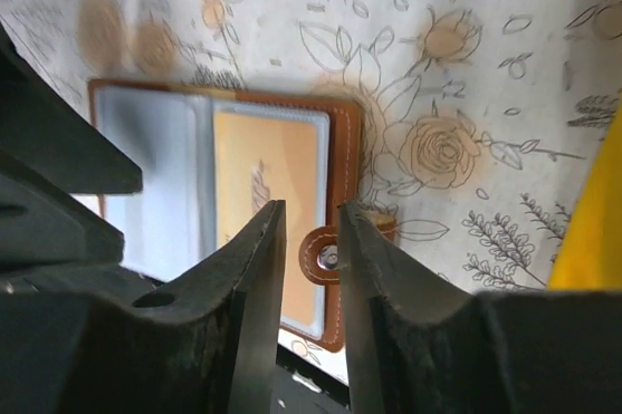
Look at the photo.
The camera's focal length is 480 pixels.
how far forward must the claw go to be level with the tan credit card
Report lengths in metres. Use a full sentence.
Looking down the gripper's axis, the fingertips are behind the tan credit card by 0.046 m.
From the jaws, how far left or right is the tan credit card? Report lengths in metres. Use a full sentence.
To line the gripper up with the tan credit card, it needs to move 0.018 m left.
